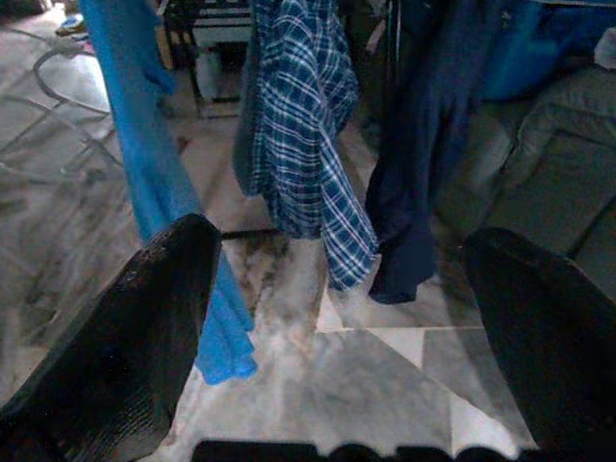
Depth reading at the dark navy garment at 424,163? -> 540 mm
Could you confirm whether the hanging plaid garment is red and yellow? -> No, it is blue and white.
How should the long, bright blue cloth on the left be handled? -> Grip it gently and lift it clear of the floor.
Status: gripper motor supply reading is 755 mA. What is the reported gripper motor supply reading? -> The reported gripper motor supply reading is 755 mA.
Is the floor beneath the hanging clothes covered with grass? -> No, it is a hard, marbled floor.
